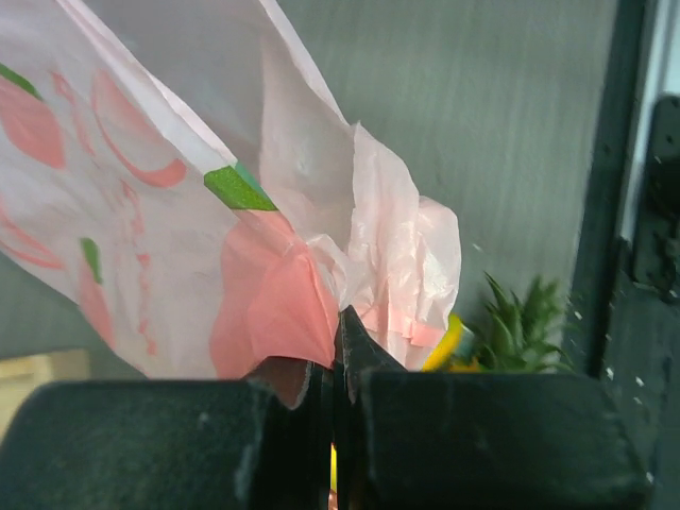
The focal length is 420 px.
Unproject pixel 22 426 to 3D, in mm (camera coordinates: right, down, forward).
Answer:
(-24, 13, 32)

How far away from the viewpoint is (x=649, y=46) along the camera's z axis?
0.439 m

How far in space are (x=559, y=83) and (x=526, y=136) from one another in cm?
7.0

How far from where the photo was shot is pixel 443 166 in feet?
1.388

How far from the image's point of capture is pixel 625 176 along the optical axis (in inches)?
16.91

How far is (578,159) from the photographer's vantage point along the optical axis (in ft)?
1.387

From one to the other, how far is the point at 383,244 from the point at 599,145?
0.397 meters

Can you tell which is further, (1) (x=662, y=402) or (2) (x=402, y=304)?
(1) (x=662, y=402)

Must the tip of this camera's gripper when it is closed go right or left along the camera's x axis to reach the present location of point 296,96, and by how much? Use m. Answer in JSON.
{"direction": "left", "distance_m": 0.024}

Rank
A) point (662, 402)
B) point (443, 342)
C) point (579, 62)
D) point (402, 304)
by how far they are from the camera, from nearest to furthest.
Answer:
point (402, 304), point (443, 342), point (662, 402), point (579, 62)

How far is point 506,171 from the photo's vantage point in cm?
42.2

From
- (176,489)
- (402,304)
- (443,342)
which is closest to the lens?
(176,489)

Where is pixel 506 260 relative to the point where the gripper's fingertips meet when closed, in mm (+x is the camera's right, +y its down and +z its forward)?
(166, -15, 261)

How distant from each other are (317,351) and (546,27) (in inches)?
19.41

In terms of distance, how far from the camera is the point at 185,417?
3.2 centimetres

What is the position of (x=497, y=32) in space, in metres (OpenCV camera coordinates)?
(0.167, -0.240, 0.441)

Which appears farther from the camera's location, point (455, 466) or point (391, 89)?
point (391, 89)

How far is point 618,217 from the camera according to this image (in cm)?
42.1

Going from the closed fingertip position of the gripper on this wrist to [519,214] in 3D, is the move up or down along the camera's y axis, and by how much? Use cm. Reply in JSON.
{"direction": "up", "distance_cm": 6.2}

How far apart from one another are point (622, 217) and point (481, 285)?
0.162 m

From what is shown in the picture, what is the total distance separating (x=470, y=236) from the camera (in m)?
0.414

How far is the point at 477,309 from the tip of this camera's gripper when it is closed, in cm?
29.2

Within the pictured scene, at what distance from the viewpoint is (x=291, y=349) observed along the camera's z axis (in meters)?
0.096

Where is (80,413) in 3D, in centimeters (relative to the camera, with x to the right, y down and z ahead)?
(-2.0, 1.2, 3.2)

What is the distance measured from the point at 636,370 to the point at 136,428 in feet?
1.572

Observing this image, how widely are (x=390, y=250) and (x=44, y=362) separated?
35.3 cm

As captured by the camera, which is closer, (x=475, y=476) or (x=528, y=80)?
(x=475, y=476)
